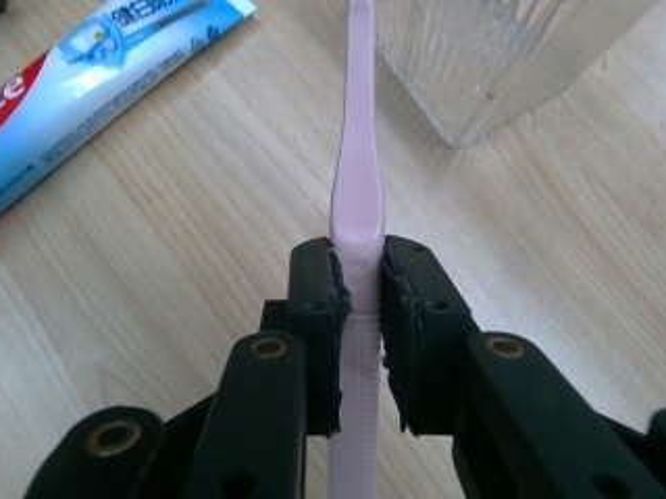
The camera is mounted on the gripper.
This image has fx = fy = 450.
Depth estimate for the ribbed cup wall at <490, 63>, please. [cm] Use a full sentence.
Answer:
The ribbed cup wall at <490, 63> lies at roughly 16.4 centimetres from the camera.
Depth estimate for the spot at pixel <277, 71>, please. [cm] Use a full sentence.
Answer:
The spot at pixel <277, 71> lies at roughly 23.2 centimetres from the camera.
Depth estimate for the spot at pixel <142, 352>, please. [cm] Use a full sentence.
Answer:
The spot at pixel <142, 352> lies at roughly 20.2 centimetres from the camera.
